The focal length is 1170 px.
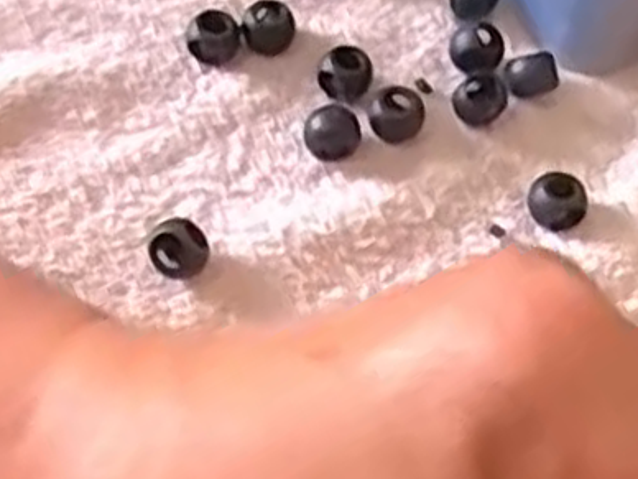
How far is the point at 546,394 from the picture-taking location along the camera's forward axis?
6.39 inches

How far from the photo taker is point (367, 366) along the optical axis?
171 mm

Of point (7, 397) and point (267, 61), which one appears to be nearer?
point (7, 397)

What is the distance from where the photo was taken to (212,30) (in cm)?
33.1

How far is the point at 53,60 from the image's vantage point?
32.7cm

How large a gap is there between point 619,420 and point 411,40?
201 mm

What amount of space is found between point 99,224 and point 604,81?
6.07 inches

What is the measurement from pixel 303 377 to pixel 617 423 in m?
0.045

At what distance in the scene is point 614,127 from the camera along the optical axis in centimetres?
33.8

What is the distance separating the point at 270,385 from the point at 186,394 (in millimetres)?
14

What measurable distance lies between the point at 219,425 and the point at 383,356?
1.05 inches

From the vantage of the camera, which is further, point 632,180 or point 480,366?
point 632,180

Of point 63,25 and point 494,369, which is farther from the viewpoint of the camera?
point 63,25

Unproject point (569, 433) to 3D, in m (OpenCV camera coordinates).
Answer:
(0.035, 0.027, 0.166)

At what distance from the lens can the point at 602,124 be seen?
338 millimetres

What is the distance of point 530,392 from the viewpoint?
16.2 centimetres

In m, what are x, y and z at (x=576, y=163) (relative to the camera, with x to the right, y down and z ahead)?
(0.072, -0.021, 0.330)

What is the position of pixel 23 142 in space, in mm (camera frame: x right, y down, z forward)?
(-80, -26, 313)

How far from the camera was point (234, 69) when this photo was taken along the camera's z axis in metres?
0.335

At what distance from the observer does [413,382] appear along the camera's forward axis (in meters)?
0.167

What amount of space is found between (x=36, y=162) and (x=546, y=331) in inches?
7.31
